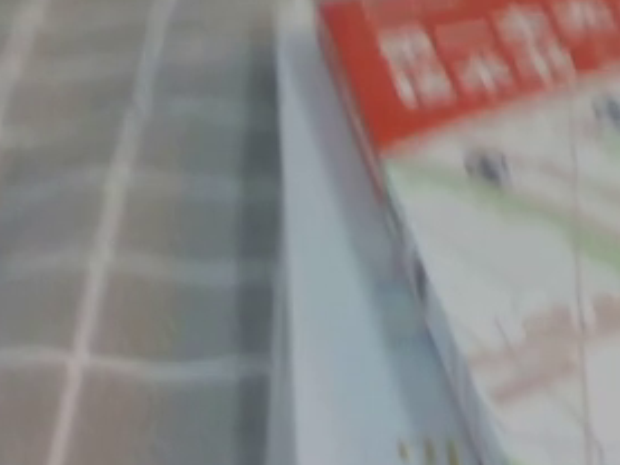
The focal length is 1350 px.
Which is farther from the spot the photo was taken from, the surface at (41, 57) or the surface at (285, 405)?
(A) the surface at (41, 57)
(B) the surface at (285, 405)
(A) the surface at (41, 57)
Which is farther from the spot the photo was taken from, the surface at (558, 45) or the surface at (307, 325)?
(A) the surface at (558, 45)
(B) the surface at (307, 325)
(A) the surface at (558, 45)
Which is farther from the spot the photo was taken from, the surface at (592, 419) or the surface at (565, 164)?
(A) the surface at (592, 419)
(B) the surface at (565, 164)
(B) the surface at (565, 164)
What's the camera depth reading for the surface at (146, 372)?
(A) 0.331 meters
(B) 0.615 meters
(A) 0.331 meters
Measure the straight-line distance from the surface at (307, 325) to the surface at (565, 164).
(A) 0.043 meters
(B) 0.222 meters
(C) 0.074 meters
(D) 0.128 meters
(C) 0.074 meters
